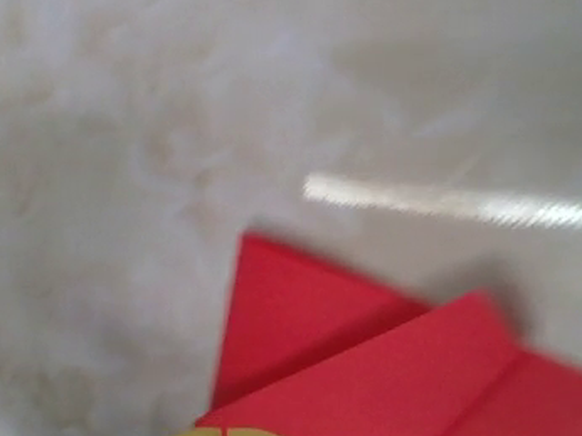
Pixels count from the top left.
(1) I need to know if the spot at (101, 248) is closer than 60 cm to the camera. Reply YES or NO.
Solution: YES
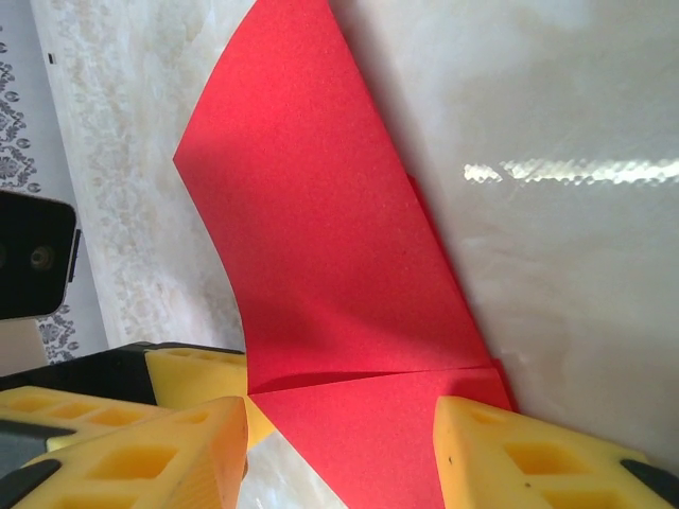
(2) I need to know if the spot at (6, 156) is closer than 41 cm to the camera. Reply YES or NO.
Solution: NO
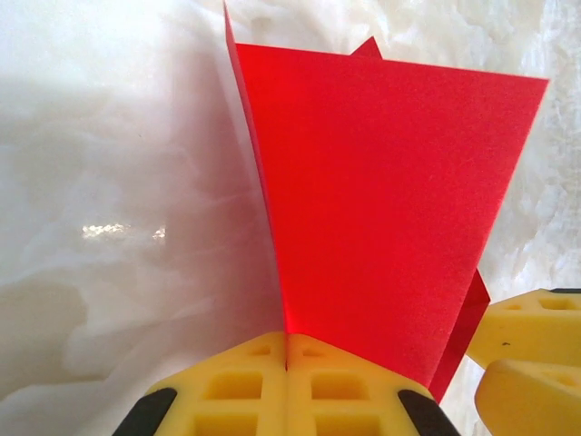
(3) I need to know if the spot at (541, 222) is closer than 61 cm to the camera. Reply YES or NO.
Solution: YES
